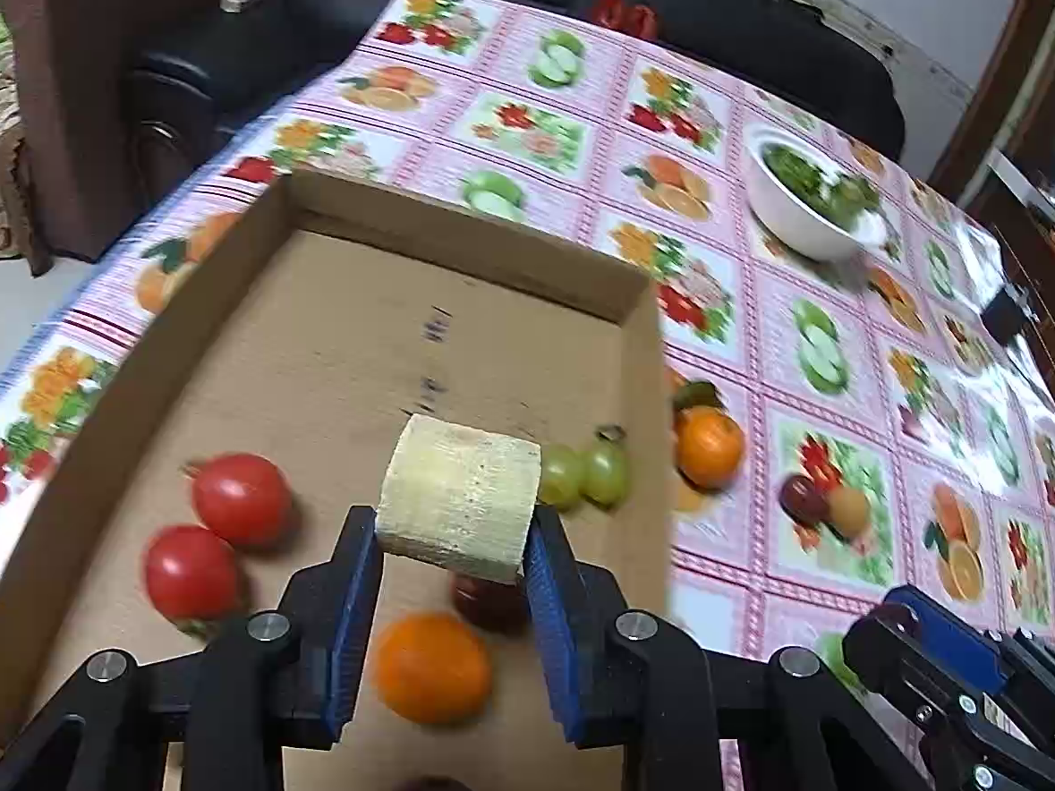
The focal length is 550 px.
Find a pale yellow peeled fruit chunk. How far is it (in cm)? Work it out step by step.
Location: (461, 505)
Endpoints: (383, 480), (531, 516)
Span in pixels = √((531 − 383)² + (516 − 480)²) = 152 px
Real span ≈ 3.1 cm
Distance = focal length × real span / span in pixels = 550 × 3.1 / 152 = 11.2 cm
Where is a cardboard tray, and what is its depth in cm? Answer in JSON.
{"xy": [479, 240], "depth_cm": 27.6}
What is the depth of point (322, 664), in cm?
7.1
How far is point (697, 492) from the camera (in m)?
0.237
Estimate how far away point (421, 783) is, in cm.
13.2
